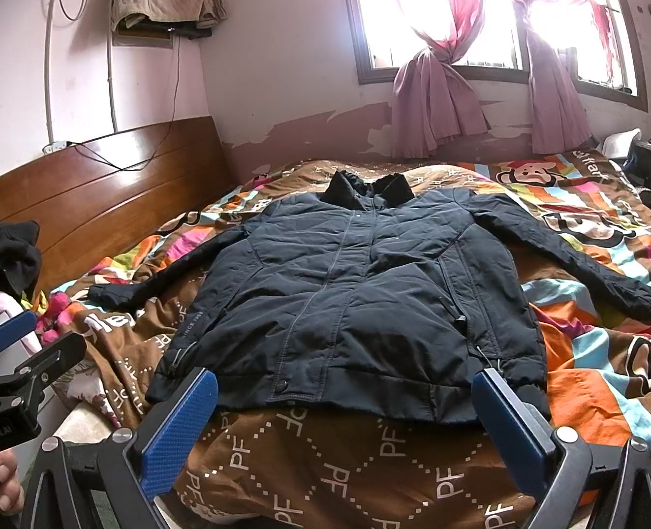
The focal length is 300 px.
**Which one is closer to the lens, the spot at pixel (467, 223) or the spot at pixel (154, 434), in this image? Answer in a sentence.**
Of the spot at pixel (467, 223) and the spot at pixel (154, 434), the lower depth value goes to the spot at pixel (154, 434).

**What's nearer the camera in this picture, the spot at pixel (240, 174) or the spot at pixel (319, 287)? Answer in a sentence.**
Of the two, the spot at pixel (240, 174) and the spot at pixel (319, 287), the one nearest the camera is the spot at pixel (319, 287).

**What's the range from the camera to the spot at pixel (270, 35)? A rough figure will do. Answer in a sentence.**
The spot at pixel (270, 35) sits 1348 millimetres from the camera.

